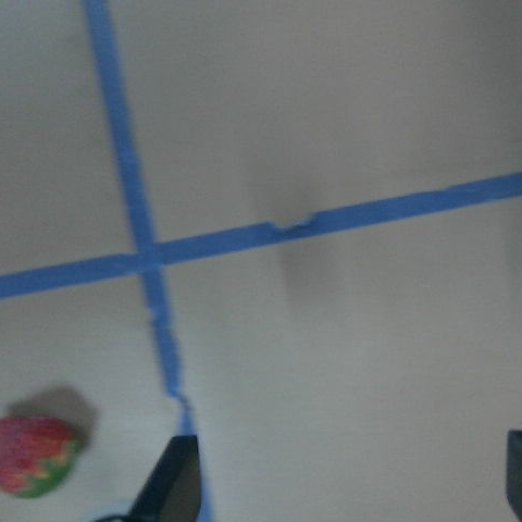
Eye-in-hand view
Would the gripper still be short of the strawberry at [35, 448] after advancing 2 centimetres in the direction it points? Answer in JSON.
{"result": true}

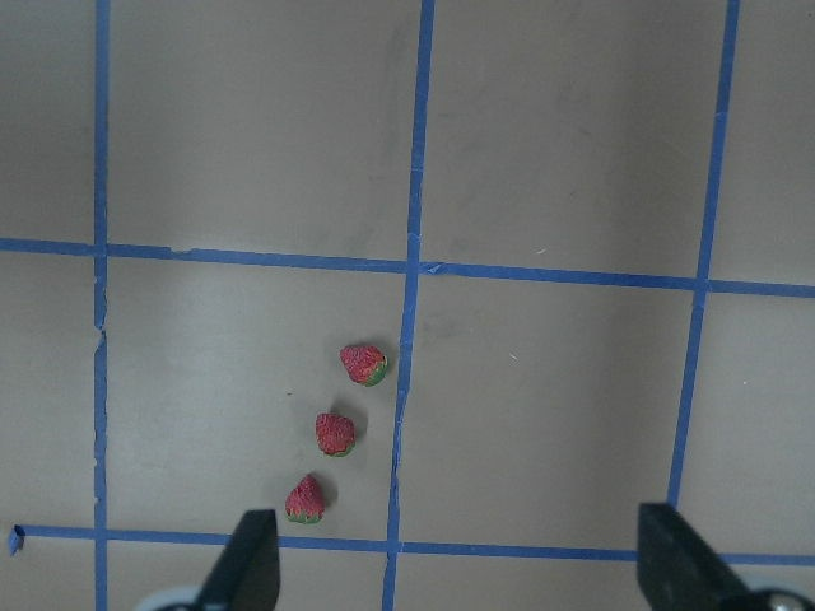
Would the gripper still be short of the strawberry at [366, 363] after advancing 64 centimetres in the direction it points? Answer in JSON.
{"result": false}

